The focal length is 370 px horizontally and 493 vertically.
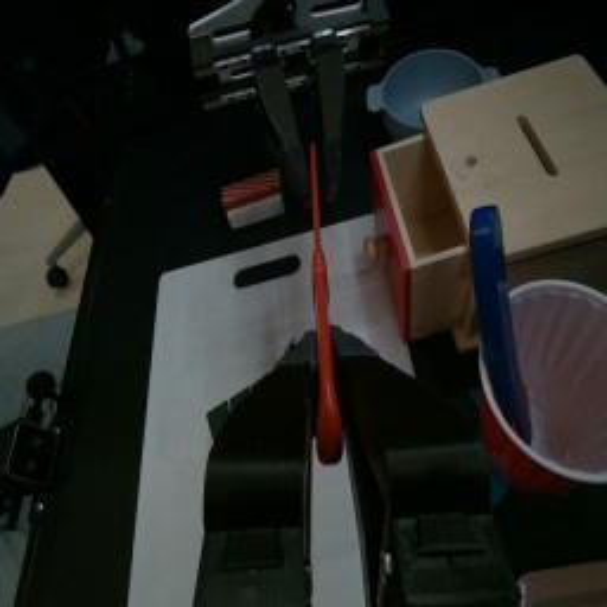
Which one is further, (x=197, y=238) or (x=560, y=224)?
(x=197, y=238)

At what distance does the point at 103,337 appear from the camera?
1.430ft

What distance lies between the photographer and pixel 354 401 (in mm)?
100

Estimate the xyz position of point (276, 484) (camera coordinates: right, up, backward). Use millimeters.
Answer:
(-6, -26, -71)

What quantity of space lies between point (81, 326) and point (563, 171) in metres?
0.51

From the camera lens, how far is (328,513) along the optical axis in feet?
1.01

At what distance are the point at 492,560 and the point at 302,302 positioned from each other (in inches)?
13.45

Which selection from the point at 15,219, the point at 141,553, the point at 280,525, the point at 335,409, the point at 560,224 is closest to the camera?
the point at 280,525

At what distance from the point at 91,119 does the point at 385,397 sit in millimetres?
691

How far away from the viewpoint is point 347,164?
0.48 meters

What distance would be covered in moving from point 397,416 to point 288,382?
31mm

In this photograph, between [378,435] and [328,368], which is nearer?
[378,435]

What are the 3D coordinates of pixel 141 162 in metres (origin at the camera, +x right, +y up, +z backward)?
(-0.255, 0.164, -0.569)

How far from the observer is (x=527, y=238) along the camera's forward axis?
0.27 metres

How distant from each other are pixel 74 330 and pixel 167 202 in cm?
17.2

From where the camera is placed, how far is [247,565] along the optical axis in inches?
2.65

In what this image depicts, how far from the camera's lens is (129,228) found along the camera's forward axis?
50.9cm

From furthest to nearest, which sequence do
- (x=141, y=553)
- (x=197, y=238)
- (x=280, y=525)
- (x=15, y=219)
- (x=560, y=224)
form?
(x=15, y=219)
(x=197, y=238)
(x=141, y=553)
(x=560, y=224)
(x=280, y=525)

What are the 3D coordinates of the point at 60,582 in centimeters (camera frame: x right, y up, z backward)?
(-21.8, -18.5, -32.6)

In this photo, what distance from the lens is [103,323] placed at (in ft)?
1.46

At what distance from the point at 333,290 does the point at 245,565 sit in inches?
13.42

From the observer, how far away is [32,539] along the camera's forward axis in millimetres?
341

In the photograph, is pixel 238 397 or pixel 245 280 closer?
pixel 238 397
